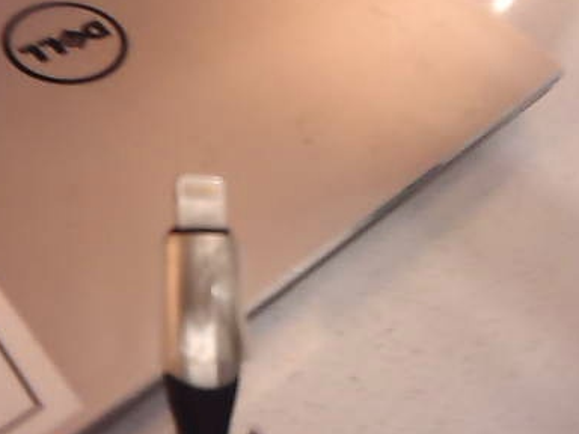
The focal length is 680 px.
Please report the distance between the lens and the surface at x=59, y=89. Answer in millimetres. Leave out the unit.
219
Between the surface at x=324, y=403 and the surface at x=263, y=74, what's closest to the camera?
surface at x=324, y=403
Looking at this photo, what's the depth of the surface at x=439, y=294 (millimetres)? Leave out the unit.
235
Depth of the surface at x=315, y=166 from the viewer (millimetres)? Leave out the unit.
225
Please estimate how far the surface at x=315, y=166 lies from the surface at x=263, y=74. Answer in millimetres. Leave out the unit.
43
